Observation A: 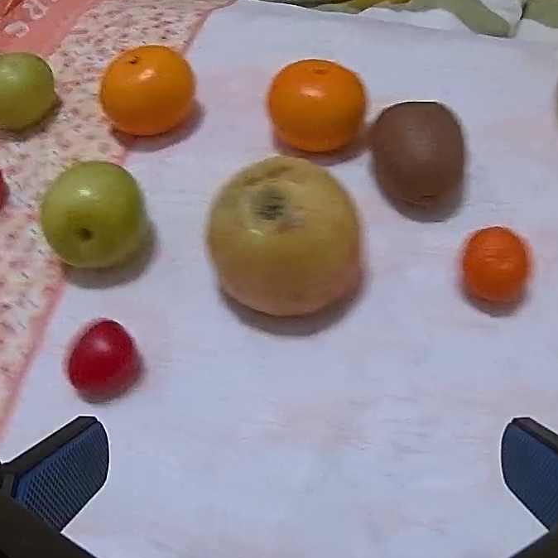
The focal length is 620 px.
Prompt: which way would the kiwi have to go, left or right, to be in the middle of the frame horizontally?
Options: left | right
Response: left

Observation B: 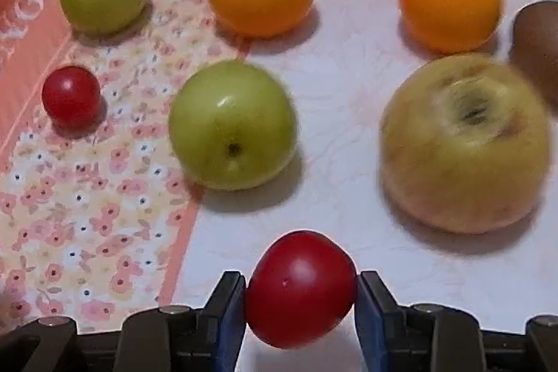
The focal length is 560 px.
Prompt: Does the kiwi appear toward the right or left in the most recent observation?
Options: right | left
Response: right

